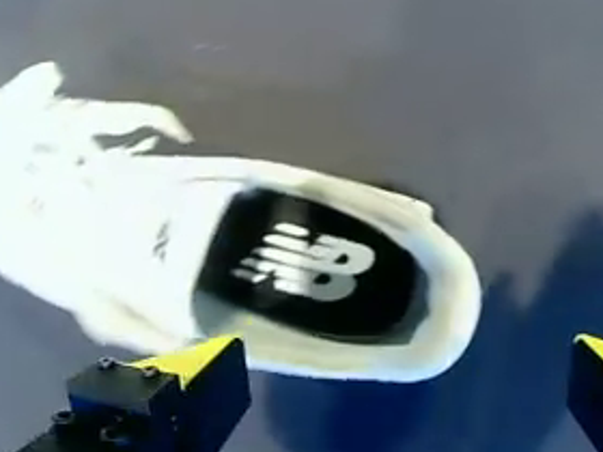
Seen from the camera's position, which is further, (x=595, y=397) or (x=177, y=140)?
(x=177, y=140)

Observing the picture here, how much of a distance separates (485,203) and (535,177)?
0.114 feet

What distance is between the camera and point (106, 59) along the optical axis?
25.2 cm

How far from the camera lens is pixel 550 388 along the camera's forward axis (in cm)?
23.3

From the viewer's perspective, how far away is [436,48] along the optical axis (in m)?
0.24

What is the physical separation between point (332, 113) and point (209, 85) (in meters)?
0.07

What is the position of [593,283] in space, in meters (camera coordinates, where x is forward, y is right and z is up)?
(0.231, 0.172, -0.039)

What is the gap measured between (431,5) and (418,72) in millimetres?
45

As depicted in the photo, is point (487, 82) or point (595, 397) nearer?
point (595, 397)

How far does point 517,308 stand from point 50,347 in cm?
29.0

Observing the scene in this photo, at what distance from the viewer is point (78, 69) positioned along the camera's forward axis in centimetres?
25.4

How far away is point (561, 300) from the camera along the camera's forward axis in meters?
0.23

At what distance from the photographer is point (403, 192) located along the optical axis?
239 millimetres

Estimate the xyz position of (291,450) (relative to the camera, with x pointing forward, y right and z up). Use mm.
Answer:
(245, -12, -132)

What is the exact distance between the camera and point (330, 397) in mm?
243

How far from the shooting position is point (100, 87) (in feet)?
0.83

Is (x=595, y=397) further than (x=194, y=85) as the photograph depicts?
No
